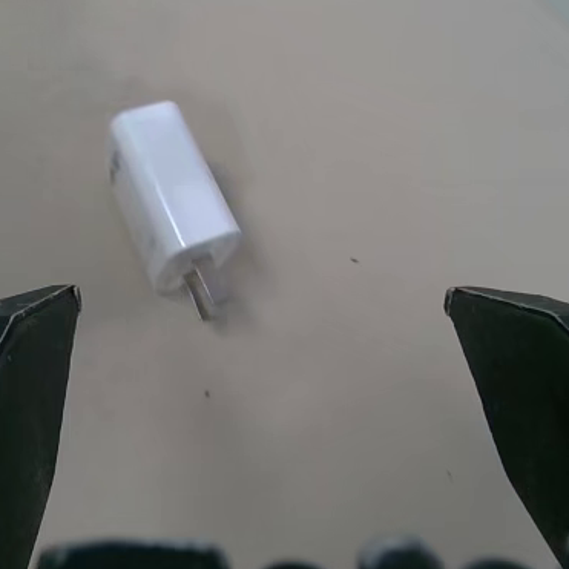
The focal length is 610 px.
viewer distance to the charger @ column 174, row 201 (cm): 17.6
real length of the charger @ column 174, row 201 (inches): 2.7
